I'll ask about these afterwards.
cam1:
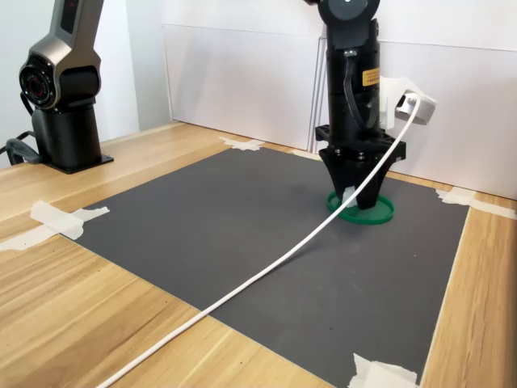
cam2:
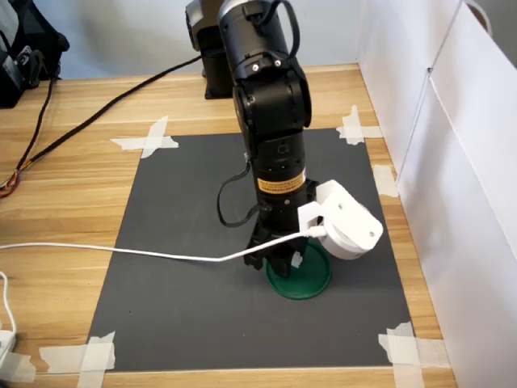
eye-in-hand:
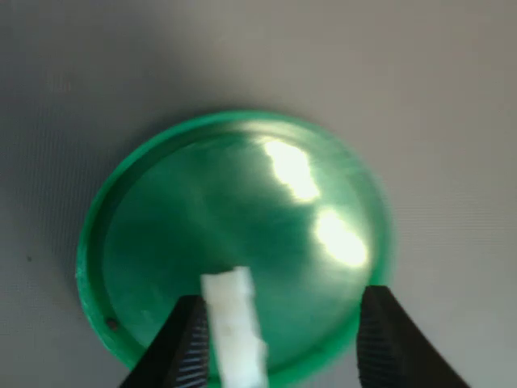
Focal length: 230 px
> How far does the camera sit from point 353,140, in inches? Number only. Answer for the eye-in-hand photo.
4.8
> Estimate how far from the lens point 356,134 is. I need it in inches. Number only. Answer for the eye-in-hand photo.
4.9
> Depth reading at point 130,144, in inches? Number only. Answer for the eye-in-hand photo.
4.1
